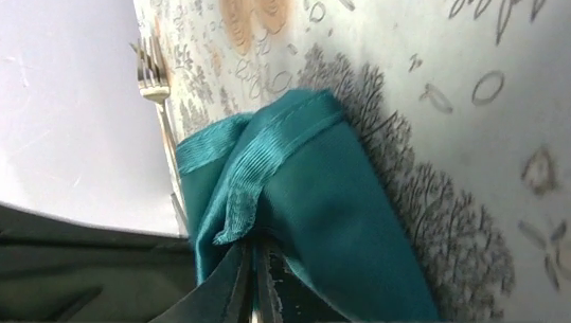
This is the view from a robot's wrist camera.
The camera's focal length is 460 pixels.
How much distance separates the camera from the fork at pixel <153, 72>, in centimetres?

41.7 cm.

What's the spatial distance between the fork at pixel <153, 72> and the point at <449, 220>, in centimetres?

37.0 cm.

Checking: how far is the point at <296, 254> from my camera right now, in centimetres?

11.3 cm.

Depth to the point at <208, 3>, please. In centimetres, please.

22.3 cm.

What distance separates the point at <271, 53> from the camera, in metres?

0.162 m.

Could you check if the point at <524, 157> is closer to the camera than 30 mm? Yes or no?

No.

